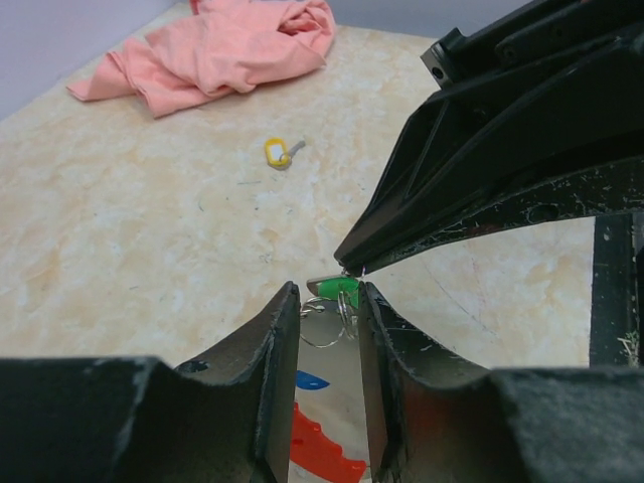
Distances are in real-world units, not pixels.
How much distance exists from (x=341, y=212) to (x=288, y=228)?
5.4 centimetres

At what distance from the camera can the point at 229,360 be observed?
0.251 ft

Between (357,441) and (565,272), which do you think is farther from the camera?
(565,272)

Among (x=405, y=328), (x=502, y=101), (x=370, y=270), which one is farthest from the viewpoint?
(x=370, y=270)

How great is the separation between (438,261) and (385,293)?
0.06 meters

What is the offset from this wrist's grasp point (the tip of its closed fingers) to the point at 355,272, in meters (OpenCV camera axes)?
(0.011, -0.006, 0.019)

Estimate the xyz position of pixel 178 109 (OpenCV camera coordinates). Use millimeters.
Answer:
(-188, -168, 494)

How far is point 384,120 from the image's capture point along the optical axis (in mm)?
469

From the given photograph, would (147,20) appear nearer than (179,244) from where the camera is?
No

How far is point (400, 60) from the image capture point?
21.66 inches

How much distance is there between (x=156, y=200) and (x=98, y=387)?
0.41 metres

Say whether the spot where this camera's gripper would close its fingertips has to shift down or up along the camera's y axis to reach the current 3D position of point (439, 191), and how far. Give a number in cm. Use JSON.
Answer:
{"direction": "up", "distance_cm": 3.7}

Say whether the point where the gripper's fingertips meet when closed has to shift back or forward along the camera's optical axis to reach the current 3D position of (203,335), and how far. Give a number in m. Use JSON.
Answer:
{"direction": "forward", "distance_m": 0.161}

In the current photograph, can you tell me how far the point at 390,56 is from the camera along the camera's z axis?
557 millimetres

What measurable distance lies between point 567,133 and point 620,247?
32.9 cm

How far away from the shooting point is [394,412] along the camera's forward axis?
6.4cm

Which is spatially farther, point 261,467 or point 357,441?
point 357,441

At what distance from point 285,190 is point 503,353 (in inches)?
9.78

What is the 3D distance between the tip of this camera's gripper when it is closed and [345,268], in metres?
0.02

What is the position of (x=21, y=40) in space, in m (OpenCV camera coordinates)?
(-0.398, -0.262, 0.507)

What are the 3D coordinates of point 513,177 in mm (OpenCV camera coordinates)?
(61, -21, 127)

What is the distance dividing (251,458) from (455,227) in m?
0.11

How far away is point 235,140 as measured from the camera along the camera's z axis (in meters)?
0.46

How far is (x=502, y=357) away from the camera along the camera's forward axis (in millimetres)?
289

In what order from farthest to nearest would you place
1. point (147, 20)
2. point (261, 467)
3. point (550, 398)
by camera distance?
point (147, 20) → point (261, 467) → point (550, 398)

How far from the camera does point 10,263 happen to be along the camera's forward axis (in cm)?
36.3

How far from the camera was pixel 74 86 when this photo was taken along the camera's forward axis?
0.53 meters
